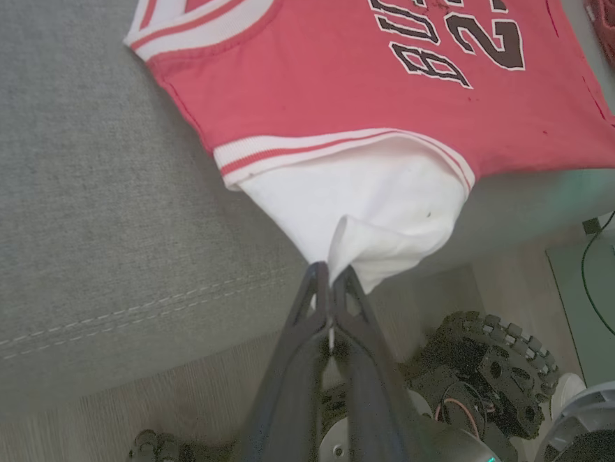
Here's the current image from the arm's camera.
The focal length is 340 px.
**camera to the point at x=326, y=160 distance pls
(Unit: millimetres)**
Depth: 156 millimetres.

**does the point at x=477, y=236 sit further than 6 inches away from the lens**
yes

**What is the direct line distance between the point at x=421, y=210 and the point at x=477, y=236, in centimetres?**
Close to 18 centimetres.

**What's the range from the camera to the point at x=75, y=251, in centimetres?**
15 centimetres, roughly.

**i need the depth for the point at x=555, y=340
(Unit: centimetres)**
Estimated at 82 centimetres.

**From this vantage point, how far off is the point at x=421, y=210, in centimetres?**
Somewhere near 15 centimetres.

